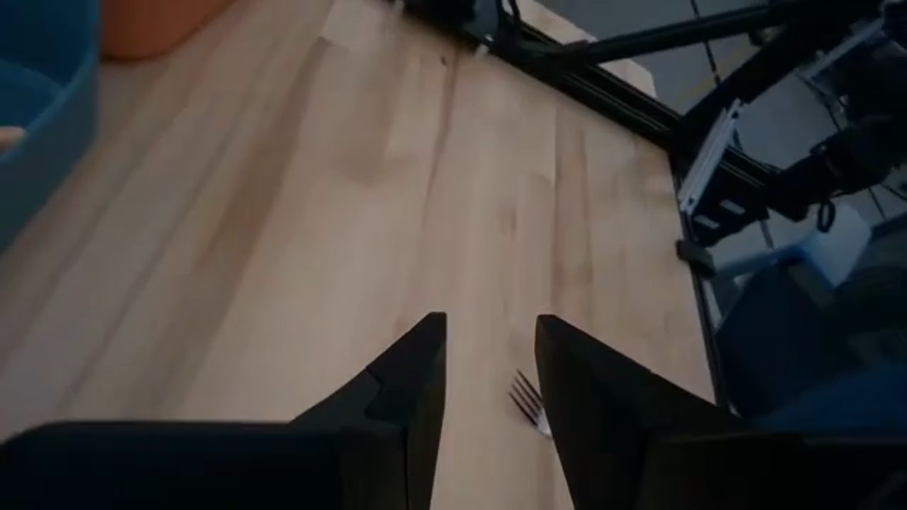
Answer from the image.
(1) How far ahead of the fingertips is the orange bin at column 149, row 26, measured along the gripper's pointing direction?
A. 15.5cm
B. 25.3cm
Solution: B
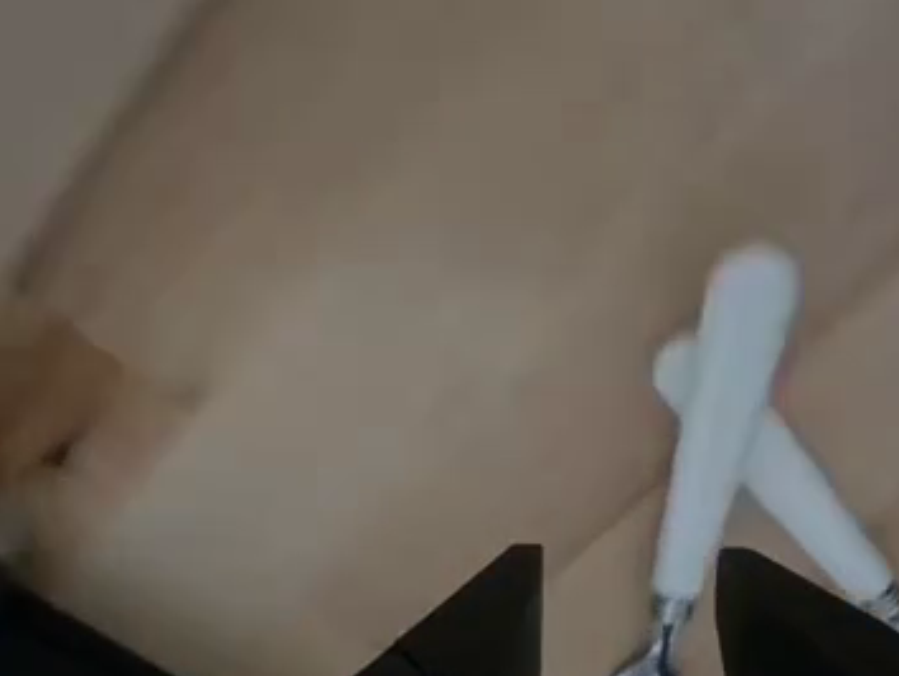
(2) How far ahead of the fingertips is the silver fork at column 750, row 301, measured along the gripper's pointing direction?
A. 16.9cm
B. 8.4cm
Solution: B
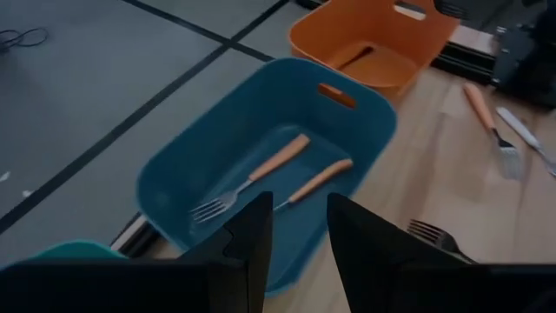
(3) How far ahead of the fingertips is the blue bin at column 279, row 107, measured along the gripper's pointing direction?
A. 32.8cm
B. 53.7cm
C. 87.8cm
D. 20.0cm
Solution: A
